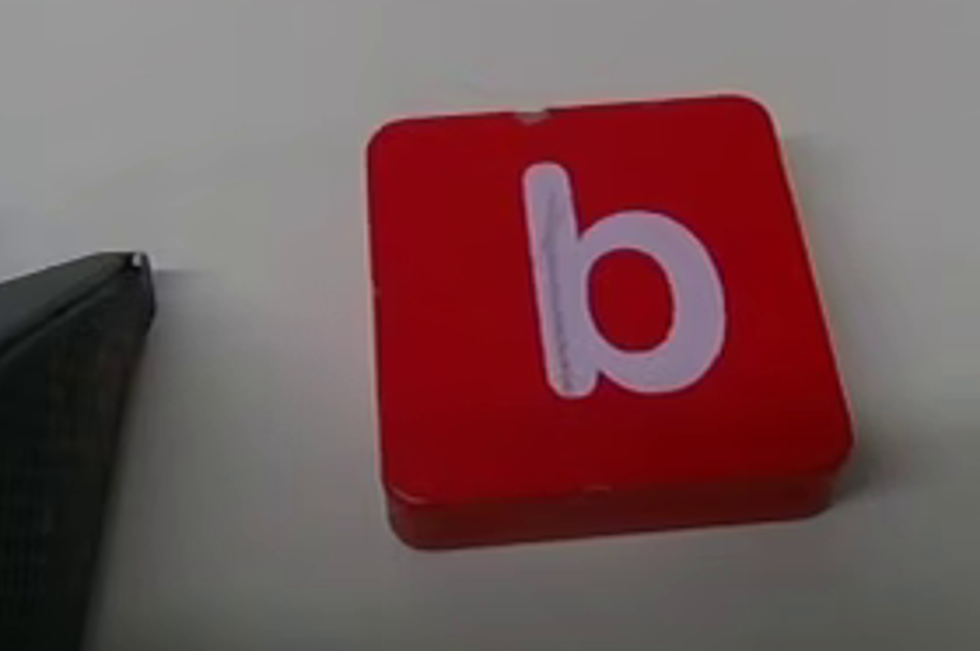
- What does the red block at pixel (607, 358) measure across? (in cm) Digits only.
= 3.4
